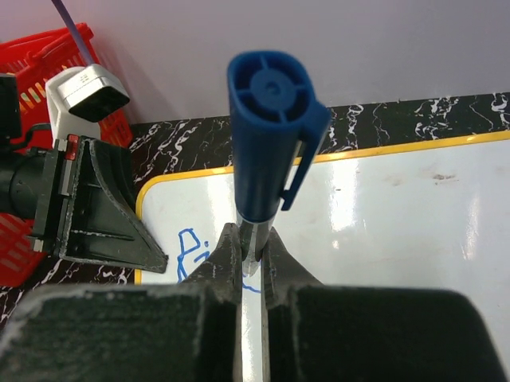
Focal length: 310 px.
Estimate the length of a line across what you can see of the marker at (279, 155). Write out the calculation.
Actual size ≈ 1.6 cm
Opposite edges: (233, 159), (316, 153)
Size in pixels = √((316 − 233)² + (159 − 153)²) = 83 px
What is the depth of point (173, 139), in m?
0.672
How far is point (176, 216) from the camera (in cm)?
26.0
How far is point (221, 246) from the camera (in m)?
0.115
